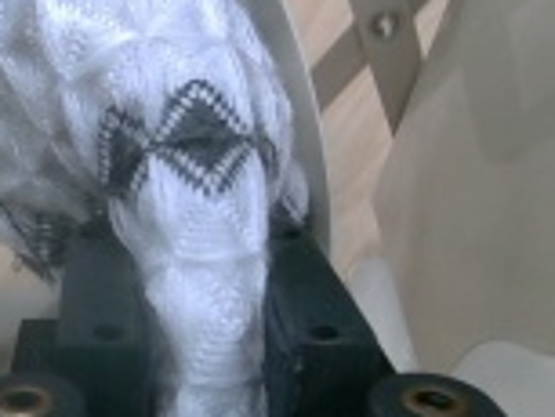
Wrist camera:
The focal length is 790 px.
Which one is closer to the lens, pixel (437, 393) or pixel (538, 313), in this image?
pixel (437, 393)
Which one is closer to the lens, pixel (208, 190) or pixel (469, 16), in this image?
pixel (208, 190)
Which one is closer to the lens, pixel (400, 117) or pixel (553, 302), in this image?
pixel (553, 302)
